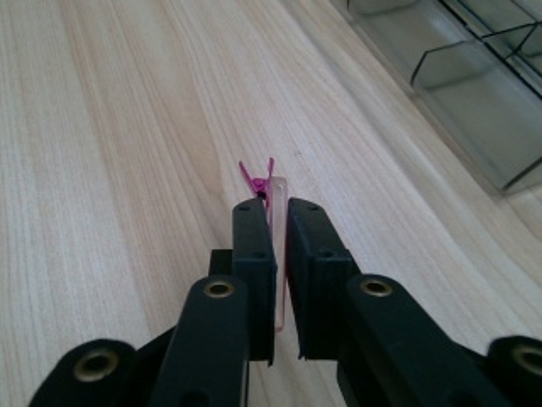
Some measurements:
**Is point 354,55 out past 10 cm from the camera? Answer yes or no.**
Yes.

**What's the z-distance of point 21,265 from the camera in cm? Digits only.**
12.3

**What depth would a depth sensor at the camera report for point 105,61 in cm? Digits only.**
17.4

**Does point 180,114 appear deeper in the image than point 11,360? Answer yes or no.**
Yes.

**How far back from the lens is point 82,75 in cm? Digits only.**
16.8

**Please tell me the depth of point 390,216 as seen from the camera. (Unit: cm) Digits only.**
14.7

